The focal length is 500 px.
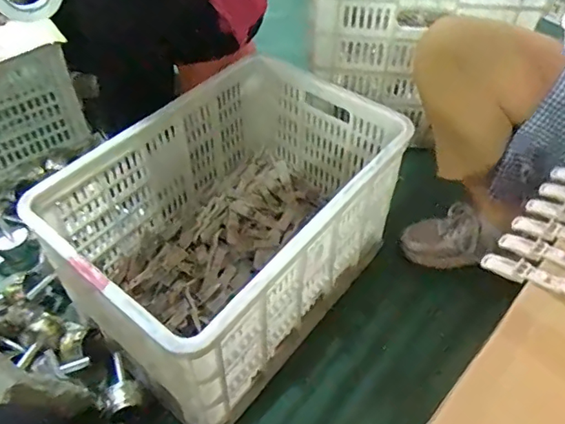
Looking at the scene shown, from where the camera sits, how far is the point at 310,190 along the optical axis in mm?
1105

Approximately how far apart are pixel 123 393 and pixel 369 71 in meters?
0.815

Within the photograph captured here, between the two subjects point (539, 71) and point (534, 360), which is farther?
point (539, 71)

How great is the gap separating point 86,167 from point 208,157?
26.5cm

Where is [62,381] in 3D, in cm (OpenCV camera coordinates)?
(-33.2, 25.6, 77.0)

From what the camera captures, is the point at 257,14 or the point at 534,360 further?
the point at 257,14

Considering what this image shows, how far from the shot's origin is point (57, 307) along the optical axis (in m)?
0.988

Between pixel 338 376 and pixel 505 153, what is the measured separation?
1.585 feet

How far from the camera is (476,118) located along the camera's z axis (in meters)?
0.869

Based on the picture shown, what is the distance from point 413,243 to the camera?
1013mm

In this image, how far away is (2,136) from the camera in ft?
3.850

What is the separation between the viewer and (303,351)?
2.790 feet

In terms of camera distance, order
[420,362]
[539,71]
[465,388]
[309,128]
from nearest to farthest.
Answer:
[465,388] → [539,71] → [420,362] → [309,128]

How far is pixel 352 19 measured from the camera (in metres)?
1.024

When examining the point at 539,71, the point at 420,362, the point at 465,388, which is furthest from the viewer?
the point at 420,362

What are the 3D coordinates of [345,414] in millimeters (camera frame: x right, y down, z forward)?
(106, 338, 863)

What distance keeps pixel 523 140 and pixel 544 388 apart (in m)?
0.504

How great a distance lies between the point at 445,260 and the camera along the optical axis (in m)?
1.000

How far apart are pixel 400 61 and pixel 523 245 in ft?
1.956

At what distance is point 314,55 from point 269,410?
72.8cm

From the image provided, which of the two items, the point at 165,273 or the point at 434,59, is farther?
the point at 165,273

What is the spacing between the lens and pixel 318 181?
3.593 feet

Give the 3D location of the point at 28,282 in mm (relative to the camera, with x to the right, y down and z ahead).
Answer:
(-484, 133, 961)
